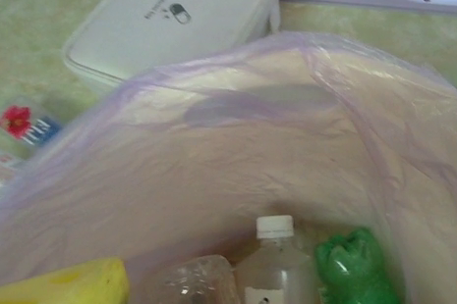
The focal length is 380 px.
Prompt: Horizontal position check: is the white-capped bottle at 275,288 right or left of the green bottle at 362,299 in the image?
Response: left

Prompt: Should the gripper go up or down in the frame to approach the green bottle at 362,299?
Response: down

